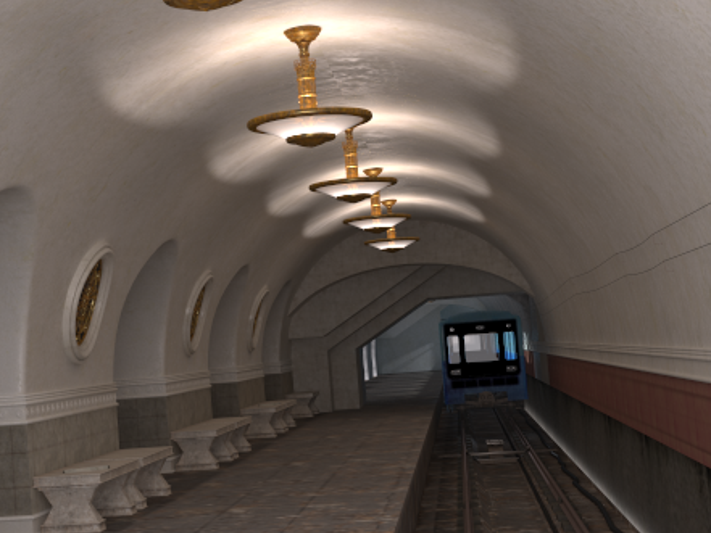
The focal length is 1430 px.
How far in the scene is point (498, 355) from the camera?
125ft

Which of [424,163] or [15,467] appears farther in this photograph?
[424,163]

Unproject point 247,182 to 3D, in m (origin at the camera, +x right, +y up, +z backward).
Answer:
(-1.36, 1.05, -17.93)

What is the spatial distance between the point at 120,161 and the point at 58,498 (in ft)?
9.97

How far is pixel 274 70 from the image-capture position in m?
12.9

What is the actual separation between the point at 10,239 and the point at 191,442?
6.99m

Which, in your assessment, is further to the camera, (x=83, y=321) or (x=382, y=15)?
(x=83, y=321)

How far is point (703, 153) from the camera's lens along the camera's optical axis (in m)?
8.85

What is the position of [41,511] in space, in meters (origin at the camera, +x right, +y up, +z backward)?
(-2.76, -2.16, -12.41)

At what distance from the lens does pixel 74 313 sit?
13334mm

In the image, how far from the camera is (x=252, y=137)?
15606 mm

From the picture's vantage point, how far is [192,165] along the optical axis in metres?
15.0

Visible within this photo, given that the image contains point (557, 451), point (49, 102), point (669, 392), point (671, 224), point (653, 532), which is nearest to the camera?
point (49, 102)

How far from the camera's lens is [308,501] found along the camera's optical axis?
13608 mm

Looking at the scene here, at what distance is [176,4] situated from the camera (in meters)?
6.62

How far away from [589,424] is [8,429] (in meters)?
13.0

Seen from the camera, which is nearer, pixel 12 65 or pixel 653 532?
pixel 12 65

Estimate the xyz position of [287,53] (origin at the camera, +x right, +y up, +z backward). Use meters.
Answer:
(-0.59, 1.84, -12.34)

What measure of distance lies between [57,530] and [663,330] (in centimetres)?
568

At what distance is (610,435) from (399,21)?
10.4m

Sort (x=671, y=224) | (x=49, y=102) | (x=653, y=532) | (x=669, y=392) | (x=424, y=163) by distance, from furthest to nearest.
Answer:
(x=424, y=163)
(x=653, y=532)
(x=669, y=392)
(x=671, y=224)
(x=49, y=102)

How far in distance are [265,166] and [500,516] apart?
6565mm

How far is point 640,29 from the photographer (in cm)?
805
